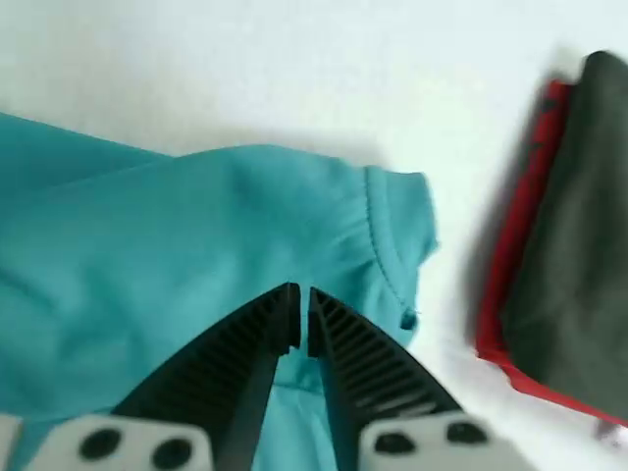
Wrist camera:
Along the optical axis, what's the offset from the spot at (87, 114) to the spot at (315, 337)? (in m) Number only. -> -0.069
